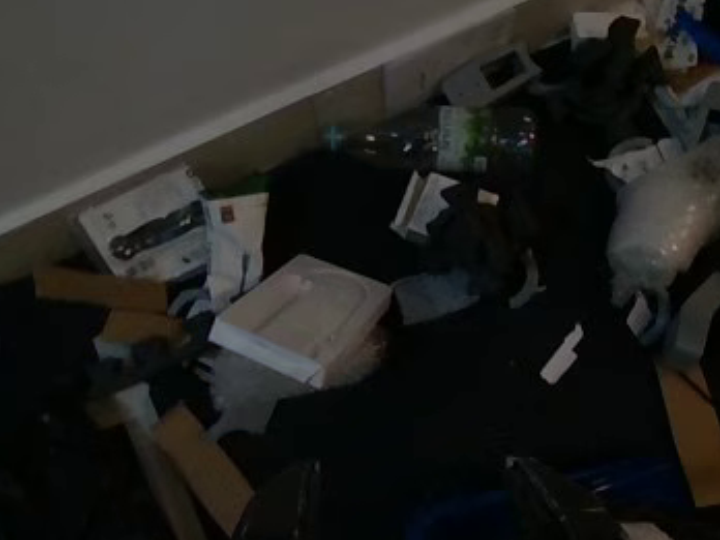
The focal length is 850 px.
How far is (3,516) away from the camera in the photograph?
0.569 meters

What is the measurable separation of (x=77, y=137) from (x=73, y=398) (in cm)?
20.6

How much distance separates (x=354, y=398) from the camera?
0.646m

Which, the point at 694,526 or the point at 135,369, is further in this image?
the point at 135,369

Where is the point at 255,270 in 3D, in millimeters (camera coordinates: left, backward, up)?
(83, -667, -1)

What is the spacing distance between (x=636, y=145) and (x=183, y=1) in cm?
35.6

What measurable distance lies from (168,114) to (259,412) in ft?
0.761

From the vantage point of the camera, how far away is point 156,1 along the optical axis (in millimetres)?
530

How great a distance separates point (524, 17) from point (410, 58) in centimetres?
9.9

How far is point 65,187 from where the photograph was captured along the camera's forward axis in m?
0.645

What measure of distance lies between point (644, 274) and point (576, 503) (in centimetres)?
55.6

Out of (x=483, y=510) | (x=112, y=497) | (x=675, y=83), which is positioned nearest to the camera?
(x=483, y=510)

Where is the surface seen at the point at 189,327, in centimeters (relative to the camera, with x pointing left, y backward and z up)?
(13.5, -66.4, -4.7)

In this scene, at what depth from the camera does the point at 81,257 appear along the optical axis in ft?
2.301

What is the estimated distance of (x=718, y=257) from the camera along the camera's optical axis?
2.072ft

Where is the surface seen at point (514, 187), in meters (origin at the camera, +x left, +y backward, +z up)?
(-0.121, -0.672, 0.064)

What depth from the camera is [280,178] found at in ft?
2.346

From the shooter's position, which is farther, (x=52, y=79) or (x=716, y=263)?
(x=716, y=263)

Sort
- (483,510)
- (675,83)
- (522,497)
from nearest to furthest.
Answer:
(522,497), (483,510), (675,83)

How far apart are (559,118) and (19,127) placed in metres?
0.407

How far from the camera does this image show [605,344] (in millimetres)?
638

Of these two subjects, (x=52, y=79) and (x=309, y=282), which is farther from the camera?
(x=309, y=282)

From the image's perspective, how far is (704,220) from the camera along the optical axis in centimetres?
62.4
